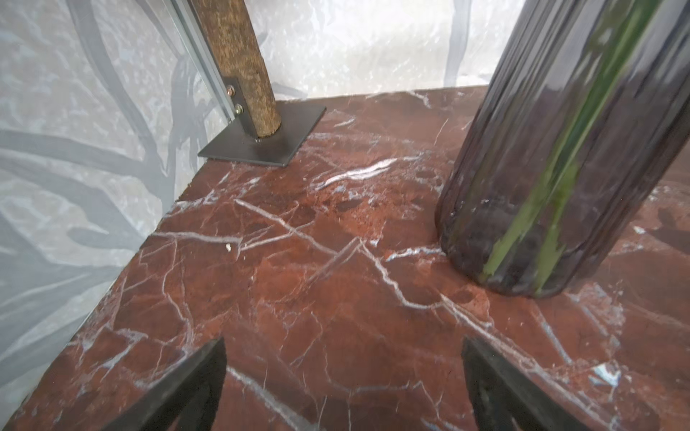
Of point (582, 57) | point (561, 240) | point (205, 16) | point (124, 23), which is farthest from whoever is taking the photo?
point (124, 23)

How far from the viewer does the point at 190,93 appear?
0.38 m

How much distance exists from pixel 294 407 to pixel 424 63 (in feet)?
1.42

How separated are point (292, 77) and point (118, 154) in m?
0.27

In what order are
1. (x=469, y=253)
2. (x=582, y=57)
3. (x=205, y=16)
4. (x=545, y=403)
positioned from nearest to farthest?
(x=545, y=403) → (x=582, y=57) → (x=469, y=253) → (x=205, y=16)

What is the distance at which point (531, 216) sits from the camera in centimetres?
12.6

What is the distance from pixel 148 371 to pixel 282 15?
16.86 inches

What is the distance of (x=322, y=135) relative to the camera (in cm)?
33.3

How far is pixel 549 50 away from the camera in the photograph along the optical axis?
0.09m

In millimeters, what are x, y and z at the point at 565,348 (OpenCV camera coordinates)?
(134, 76, 146)

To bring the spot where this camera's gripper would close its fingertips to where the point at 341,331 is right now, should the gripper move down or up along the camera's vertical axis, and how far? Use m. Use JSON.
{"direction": "down", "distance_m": 0.026}

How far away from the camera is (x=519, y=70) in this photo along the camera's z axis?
10.2 cm

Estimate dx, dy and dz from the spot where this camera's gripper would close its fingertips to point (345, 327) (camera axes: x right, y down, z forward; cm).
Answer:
(0.1, 2.4, 7.5)

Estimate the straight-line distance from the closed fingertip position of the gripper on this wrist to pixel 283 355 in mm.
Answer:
89

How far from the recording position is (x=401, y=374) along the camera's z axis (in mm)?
148

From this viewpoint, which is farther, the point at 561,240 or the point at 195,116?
the point at 195,116

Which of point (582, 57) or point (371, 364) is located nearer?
point (582, 57)

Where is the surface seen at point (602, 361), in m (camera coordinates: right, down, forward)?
(0.150, 0.080, 0.140)

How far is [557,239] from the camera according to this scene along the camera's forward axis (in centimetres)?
13.2

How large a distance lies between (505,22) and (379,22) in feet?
0.57

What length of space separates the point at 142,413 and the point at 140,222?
32.9 centimetres

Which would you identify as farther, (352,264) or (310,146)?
(310,146)

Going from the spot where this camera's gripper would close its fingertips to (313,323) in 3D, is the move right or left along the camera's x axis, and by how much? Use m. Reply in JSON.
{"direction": "left", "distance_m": 0.022}

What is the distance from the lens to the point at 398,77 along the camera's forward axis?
0.40 meters

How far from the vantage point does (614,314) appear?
0.505 ft

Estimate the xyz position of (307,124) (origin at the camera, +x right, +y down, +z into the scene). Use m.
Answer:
(-0.052, -0.123, 0.352)

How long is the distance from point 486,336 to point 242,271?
19.1 centimetres
